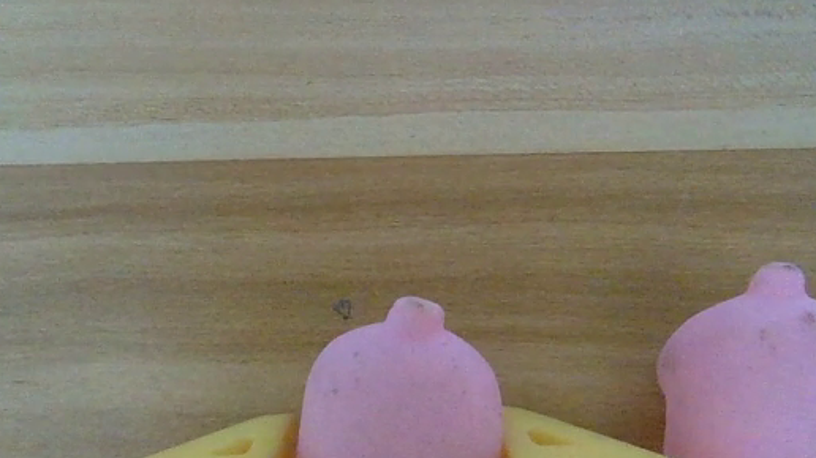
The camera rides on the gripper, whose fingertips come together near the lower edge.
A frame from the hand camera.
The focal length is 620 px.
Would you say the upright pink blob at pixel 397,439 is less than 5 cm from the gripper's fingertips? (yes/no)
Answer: yes
